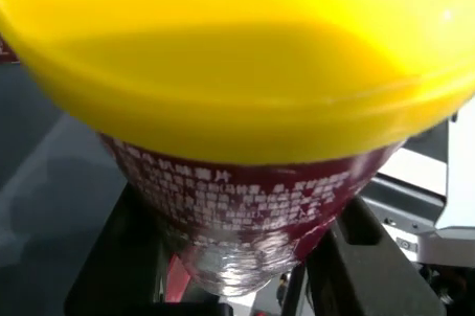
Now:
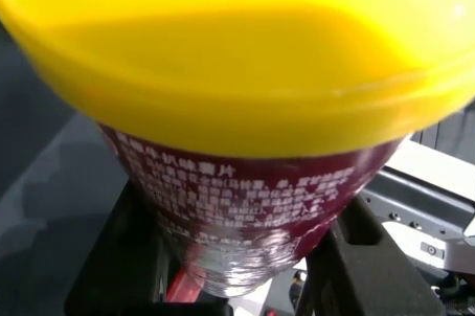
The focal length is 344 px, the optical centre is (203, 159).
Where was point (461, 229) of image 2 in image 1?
[432, 223]
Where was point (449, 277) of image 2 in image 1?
[423, 270]
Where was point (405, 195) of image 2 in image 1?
[379, 193]
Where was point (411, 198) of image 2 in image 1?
[385, 196]
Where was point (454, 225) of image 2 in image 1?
[425, 219]
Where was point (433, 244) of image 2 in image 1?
[407, 238]
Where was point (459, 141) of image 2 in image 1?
[426, 140]
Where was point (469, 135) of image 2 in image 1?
[434, 135]
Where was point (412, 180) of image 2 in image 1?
[386, 179]
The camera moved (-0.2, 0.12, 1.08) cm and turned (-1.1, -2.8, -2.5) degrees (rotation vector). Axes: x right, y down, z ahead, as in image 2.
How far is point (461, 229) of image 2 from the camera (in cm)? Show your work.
In image 1: (432, 223)
Lens distortion: small
Corrected for the turn = (432, 223) rotated by (1.1, 2.8, 2.5) degrees = (453, 229)
Parallax in x = 453 - 461 = -8 px, too small to triangulate
Depth by eye: about 41.4 cm
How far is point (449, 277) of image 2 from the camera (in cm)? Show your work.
In image 1: (423, 270)
Lens distortion: small
Corrected for the turn = (423, 270) rotated by (1.1, 2.8, 2.5) degrees = (441, 276)
Parallax in x = 441 - 449 = -8 px, too small to triangulate
Depth by eye: about 37.3 cm
